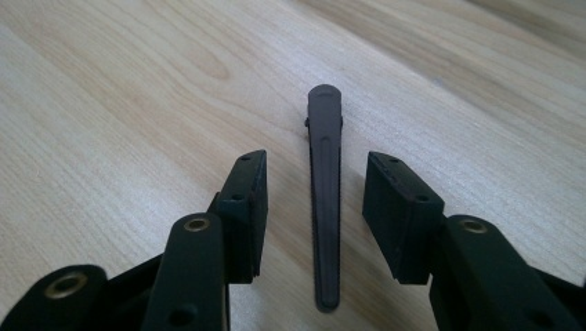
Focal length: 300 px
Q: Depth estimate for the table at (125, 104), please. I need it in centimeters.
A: That's 13.2 cm.
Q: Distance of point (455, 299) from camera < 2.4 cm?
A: no
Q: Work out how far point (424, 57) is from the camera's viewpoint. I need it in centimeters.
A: Its depth is about 12.4 cm.
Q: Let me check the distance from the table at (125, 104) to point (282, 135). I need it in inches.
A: It's about 2.9 in.
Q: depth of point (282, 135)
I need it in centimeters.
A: 12.1 cm from the camera.
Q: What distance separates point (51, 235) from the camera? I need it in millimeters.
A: Looks like 119 mm.
